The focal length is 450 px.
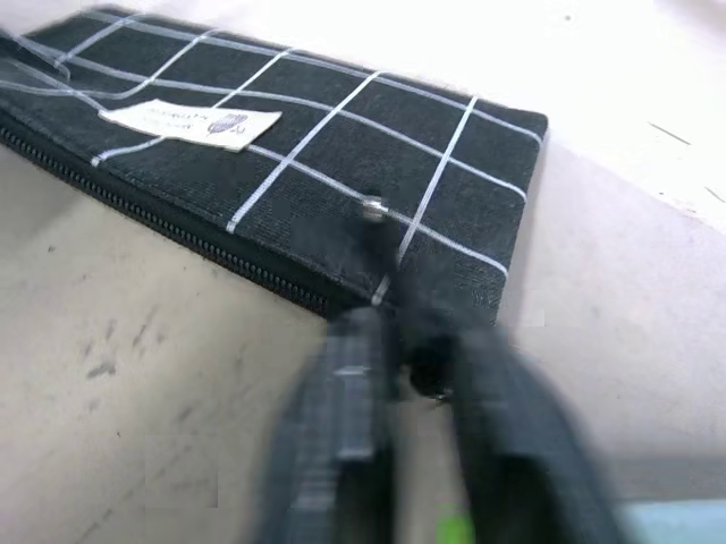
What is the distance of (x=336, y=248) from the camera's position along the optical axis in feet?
0.371

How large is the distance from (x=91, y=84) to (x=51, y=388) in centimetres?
10.3

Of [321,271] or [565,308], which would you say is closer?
[321,271]

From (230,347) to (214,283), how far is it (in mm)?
22

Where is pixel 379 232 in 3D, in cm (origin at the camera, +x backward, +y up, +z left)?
(-11.8, 1.1, -0.6)

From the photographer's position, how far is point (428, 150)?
0.142m

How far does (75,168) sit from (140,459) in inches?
3.31

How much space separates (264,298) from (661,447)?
0.117 meters

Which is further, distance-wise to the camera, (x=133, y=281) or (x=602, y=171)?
(x=602, y=171)

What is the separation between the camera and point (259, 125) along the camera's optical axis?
0.141 m

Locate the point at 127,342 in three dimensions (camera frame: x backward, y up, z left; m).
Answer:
(-0.120, -0.019, 0.062)

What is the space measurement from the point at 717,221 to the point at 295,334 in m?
0.160

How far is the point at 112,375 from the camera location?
114 millimetres

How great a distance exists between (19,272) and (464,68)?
0.621 feet

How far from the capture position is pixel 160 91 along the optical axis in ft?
0.503

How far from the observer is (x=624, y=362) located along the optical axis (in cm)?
13.3

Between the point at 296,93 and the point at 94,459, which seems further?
the point at 296,93

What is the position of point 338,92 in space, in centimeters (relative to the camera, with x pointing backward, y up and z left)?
(-15.8, 6.4, 0.7)

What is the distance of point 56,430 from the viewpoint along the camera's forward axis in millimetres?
106

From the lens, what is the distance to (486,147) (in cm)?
14.6

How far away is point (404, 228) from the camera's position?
4.73 inches
